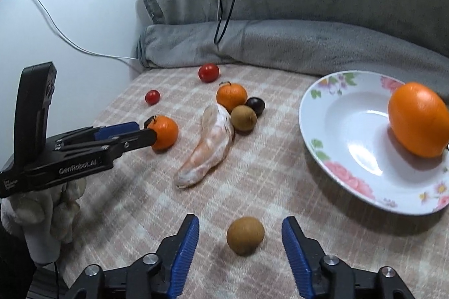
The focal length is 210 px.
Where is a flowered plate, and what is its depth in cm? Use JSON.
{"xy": [344, 126], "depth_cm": 18.7}
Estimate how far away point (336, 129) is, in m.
0.184
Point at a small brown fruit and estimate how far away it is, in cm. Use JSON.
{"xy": [245, 236], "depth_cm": 13.4}
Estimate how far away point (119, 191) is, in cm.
20.9
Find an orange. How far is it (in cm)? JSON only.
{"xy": [409, 124], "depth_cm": 12.8}
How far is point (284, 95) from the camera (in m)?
0.245
